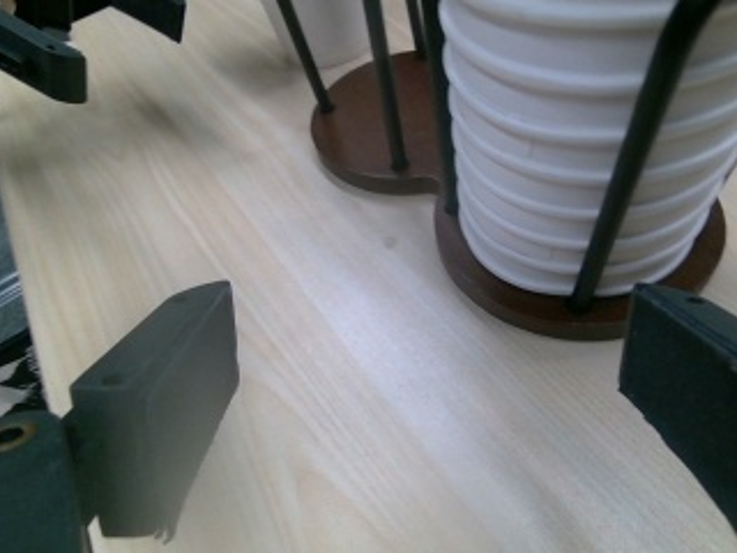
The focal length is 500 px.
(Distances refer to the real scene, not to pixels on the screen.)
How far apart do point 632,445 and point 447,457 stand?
0.056 m

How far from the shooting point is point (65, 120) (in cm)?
34.5

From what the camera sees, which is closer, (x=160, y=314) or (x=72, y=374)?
(x=160, y=314)

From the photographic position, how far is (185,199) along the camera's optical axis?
265 millimetres

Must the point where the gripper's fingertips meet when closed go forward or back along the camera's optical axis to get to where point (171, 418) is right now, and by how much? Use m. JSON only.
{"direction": "back", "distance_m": 0.040}

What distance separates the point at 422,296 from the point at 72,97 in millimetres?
164

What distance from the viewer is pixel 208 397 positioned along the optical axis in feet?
0.279

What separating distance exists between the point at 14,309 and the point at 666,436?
138.5 centimetres

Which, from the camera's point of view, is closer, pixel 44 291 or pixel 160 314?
pixel 160 314

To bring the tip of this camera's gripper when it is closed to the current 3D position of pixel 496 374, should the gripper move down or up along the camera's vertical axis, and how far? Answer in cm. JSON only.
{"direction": "down", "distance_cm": 2.7}

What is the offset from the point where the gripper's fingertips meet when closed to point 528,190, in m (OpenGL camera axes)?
(0.033, 0.031, -0.028)

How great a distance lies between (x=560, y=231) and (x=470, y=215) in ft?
0.125

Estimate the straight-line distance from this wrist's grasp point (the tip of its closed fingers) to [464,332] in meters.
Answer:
0.077

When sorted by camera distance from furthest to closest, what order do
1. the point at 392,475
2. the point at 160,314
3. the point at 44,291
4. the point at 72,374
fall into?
the point at 44,291
the point at 72,374
the point at 392,475
the point at 160,314

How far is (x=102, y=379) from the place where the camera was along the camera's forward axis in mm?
66

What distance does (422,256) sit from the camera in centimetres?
20.9

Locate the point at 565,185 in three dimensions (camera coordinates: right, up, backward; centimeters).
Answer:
(5.3, 2.4, -13.2)

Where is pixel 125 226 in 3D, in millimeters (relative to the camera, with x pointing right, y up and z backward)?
(-125, 26, -262)

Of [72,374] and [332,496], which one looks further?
[72,374]

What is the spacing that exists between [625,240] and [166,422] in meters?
0.134

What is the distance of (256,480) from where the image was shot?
0.551 ft

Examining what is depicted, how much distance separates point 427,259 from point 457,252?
0.057 ft

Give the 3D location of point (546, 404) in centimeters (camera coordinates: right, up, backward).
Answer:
(5.9, -4.2, -16.2)

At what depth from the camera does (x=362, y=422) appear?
0.565ft

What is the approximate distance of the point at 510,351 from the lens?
0.175m

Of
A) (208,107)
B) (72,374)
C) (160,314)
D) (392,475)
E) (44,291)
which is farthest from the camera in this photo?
(208,107)

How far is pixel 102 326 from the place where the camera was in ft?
0.737
